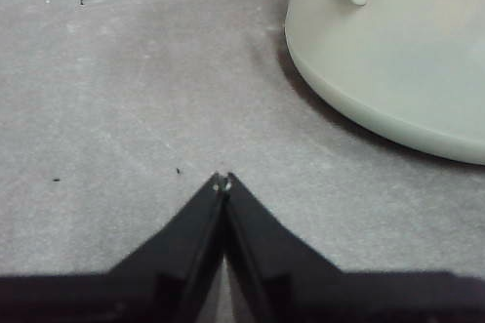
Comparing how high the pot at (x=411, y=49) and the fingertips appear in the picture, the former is higher.
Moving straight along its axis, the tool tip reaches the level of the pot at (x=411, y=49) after 11.8 cm.
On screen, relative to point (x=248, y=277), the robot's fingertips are higher.
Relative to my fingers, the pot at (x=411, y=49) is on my right.
